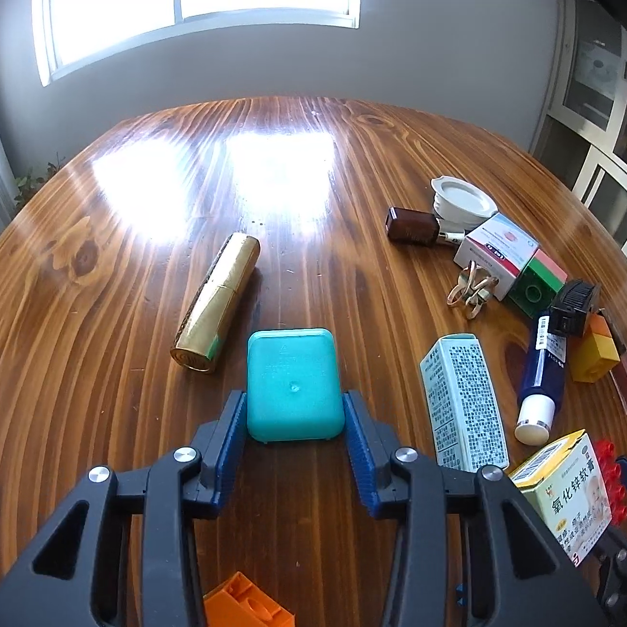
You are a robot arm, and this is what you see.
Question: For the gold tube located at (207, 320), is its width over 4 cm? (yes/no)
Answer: no

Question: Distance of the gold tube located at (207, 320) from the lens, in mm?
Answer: 133

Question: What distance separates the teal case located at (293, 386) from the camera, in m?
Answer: 0.116

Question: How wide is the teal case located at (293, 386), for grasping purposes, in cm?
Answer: 3.7

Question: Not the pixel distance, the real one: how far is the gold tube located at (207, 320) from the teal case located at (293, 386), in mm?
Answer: 50

